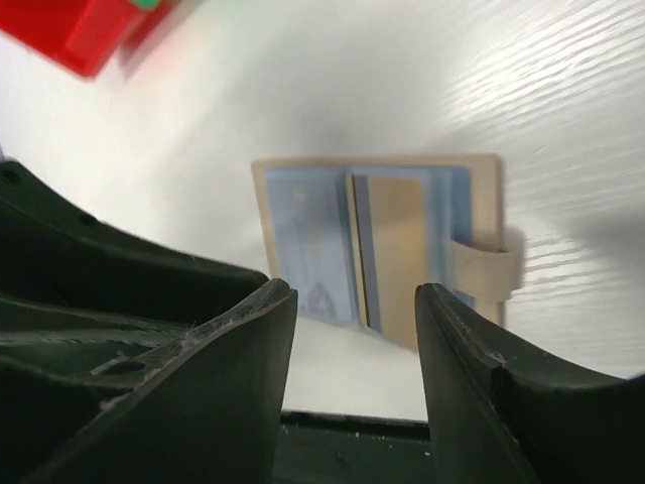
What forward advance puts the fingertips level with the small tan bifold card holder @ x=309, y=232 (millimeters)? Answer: Around 87 millimeters forward.
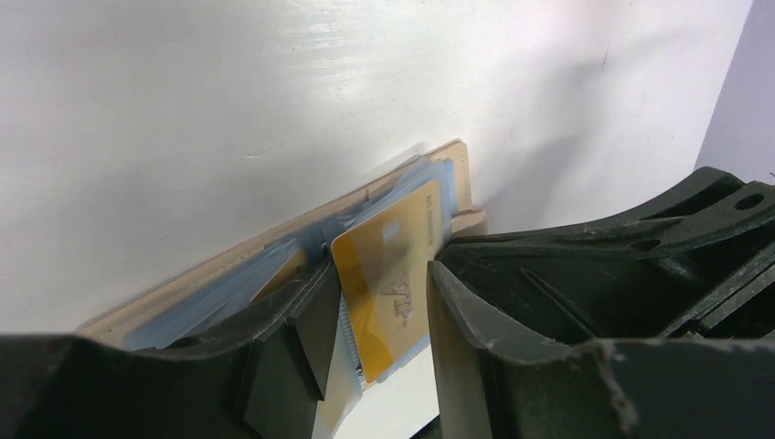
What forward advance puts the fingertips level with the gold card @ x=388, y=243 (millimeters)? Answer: Around 15 millimeters forward.
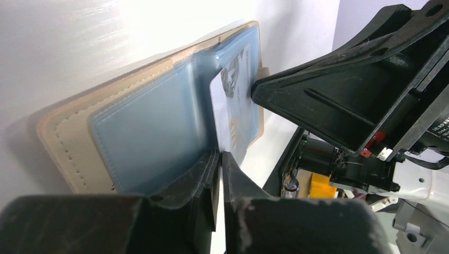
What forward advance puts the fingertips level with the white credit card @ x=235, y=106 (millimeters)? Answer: Around 26 millimeters forward.
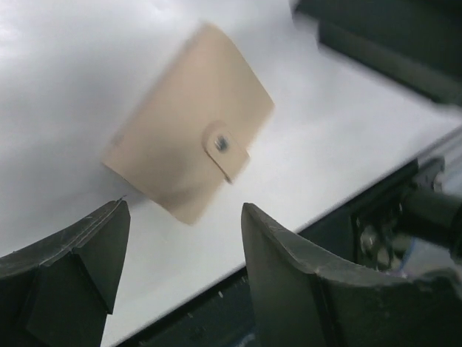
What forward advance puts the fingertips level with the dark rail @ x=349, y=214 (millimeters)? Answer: Around 97 millimeters forward.
